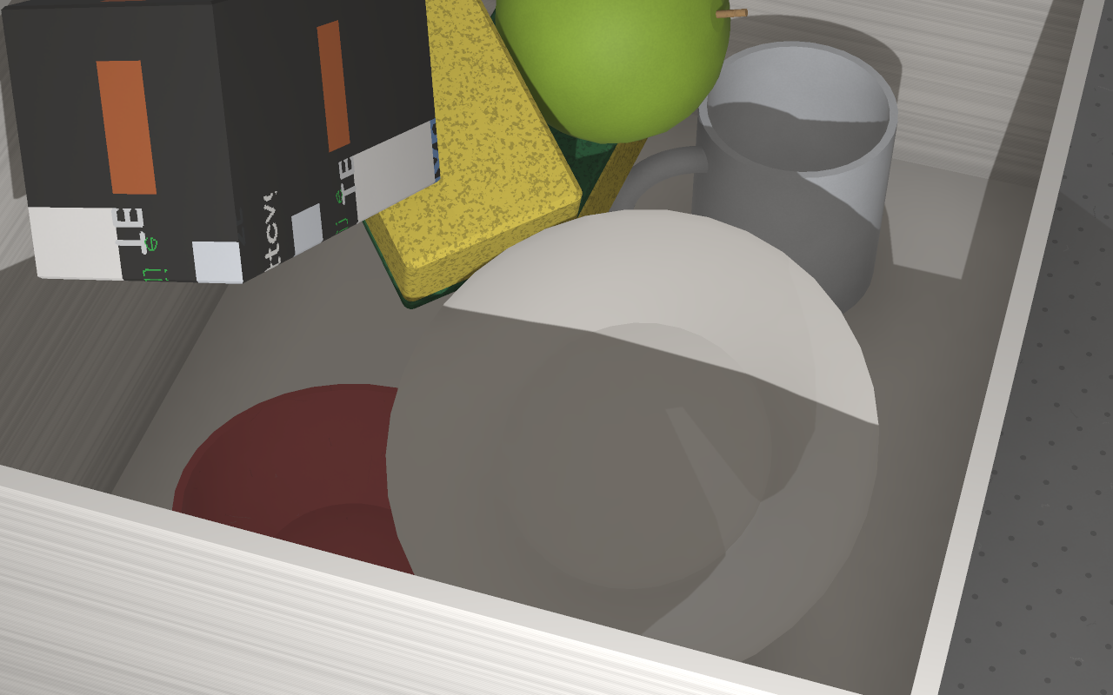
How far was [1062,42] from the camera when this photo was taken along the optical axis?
823mm

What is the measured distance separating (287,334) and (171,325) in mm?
49

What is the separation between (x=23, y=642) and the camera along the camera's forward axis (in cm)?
56.7

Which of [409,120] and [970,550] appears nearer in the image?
[970,550]

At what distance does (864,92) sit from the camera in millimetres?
816

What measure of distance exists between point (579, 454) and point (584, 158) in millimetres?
123

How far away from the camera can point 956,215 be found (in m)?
0.87

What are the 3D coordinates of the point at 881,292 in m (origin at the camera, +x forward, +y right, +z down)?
(0.845, 0.124, -0.021)

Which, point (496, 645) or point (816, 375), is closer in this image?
point (496, 645)

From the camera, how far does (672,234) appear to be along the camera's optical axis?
69.3cm

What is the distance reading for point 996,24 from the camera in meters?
0.83

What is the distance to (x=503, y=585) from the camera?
673mm

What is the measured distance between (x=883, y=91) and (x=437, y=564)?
0.839ft

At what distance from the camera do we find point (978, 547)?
770mm

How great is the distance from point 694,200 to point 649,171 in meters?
0.04

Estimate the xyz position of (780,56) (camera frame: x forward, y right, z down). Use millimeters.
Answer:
(821, 83, -108)

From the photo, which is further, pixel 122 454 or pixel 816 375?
pixel 122 454
